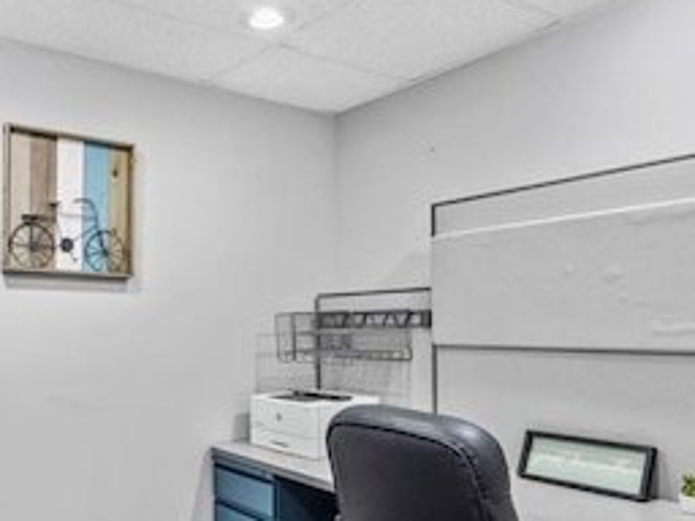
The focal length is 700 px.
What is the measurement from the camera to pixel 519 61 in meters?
2.85

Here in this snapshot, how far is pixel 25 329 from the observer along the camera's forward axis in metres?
2.29

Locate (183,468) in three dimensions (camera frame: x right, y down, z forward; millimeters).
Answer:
(-667, 846, 2700)

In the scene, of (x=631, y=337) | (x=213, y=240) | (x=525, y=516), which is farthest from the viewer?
(x=213, y=240)

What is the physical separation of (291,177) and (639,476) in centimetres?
177

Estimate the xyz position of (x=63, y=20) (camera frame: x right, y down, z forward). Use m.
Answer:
(-0.96, -0.81, 2.26)

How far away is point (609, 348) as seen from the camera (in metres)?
2.40

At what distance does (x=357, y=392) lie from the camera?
3183 mm

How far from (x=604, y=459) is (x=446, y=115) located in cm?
142

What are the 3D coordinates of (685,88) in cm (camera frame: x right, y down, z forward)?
(92, -48, 246)

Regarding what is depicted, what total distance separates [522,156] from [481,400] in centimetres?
89

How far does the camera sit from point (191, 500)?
2.71m

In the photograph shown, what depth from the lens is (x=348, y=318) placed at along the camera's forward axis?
3232mm

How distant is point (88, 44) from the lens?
2462mm

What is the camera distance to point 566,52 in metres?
2.72

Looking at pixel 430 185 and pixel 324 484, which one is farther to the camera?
pixel 430 185

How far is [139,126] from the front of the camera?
8.88 ft

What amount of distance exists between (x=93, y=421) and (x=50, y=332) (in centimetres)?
39

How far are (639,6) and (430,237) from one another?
988 mm

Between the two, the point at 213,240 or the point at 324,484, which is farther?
the point at 213,240

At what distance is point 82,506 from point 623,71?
233 centimetres

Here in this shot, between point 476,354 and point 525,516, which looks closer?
point 525,516

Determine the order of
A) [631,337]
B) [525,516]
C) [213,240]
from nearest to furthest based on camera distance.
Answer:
[525,516] < [631,337] < [213,240]
